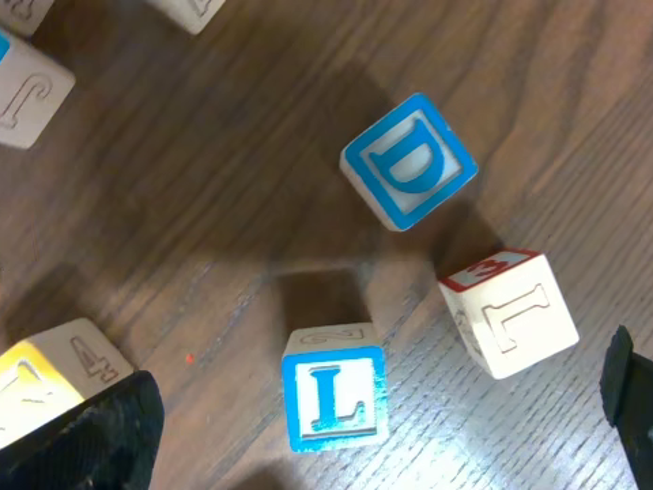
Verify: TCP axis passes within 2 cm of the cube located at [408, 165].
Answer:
No.
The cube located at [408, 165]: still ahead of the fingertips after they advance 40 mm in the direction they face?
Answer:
Yes.
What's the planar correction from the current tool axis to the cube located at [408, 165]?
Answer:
Right by 1.0 cm, then up by 3.7 cm.
